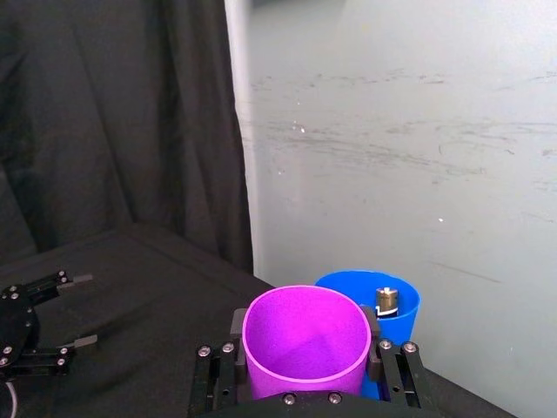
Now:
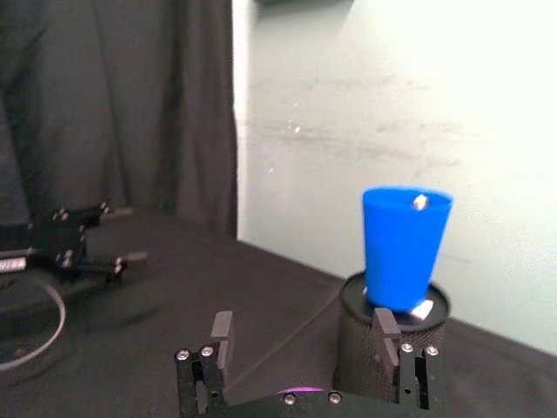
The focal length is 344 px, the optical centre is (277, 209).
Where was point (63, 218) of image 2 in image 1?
[12, 298]
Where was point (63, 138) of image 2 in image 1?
[59, 164]
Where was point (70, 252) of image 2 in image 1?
[8, 349]
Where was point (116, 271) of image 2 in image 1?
[60, 363]
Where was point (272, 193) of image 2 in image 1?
[283, 198]
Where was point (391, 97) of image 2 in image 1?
[401, 95]
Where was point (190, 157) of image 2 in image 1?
[194, 166]
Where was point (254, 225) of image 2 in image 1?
[268, 231]
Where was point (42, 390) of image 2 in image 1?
out of view
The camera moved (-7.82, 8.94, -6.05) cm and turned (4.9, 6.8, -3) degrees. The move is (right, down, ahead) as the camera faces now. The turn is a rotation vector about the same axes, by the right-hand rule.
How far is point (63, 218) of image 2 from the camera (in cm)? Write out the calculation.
Same point in image 1: (12, 298)
Lens distortion: small
Without the rotation = (12, 298) rotated by (-4.9, -6.8, 3) degrees = (-75, 325)
Parallax in x = -75 - 63 = -138 px
Pixels from centre = -75 - 277 = -352 px
Depth = (focal length · move right - pixels from centre · move ahead) / parallax = (344 · (-7.82) - (-352) · (-6.05)) / (-138) = (-2690.08 - 2129.6) / (-138) = -4819.68 / (-138) = 34.9 cm
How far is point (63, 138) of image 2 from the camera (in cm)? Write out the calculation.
Same point in image 1: (59, 164)
Lens distortion: small
Without the rotation = (59, 164) rotated by (-4.9, -6.8, 3) degrees = (2, 178)
Parallax in x = 2 - 63 = -61 px
Pixels from centre = 2 - 277 = -275 px
Depth = (focal length · move right - pixels from centre · move ahead) / parallax = (344 · (-7.82) - (-275) · (-6.05)) / (-61) = (-2690.08 - 1663.75) / (-61) = -4353.83 / (-61) = 71.4 cm
